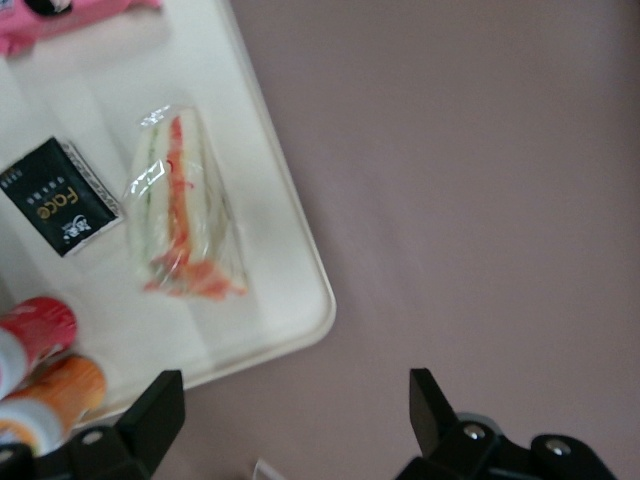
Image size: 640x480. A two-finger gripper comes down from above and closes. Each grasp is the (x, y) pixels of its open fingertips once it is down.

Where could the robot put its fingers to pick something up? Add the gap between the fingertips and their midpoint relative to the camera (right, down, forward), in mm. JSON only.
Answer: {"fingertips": [[104, 244], [241, 215]], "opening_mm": 86, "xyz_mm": [-94, -7, 240]}

